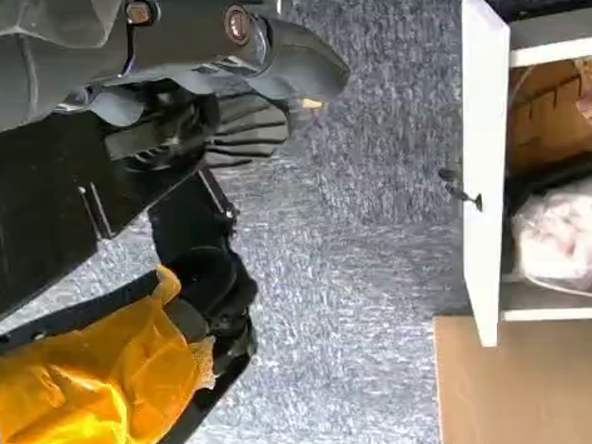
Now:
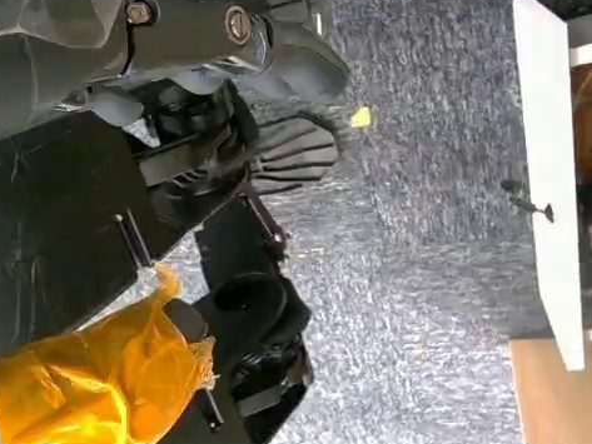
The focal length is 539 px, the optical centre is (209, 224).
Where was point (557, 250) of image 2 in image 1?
[482, 237]
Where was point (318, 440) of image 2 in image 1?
[252, 405]
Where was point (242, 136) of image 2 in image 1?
[204, 116]
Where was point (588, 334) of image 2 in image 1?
[503, 314]
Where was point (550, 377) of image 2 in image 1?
[466, 352]
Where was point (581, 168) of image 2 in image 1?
[509, 162]
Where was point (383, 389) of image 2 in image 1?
[316, 359]
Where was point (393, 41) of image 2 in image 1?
[349, 27]
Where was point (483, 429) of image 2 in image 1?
[404, 398]
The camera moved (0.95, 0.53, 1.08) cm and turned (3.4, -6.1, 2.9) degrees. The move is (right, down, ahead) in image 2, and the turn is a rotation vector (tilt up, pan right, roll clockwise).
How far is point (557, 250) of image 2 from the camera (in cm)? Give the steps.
Match in image 1: (482, 237)
Lens distortion: small
Without the rotation = (482, 237) rotated by (-3.4, 6.1, -2.9) degrees = (561, 255)
Shift in y = 255 − 250 = 5 px, too small to triangulate
Depth by eye ≈ 62.3 cm
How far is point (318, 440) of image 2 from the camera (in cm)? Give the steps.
Match in image 1: (252, 405)
Lens distortion: small
Without the rotation = (252, 405) rotated by (-3.4, 6.1, -2.9) degrees = (322, 440)
Shift in x = 322 − 318 = 4 px, too small to triangulate
Depth by eye ≈ 110.4 cm
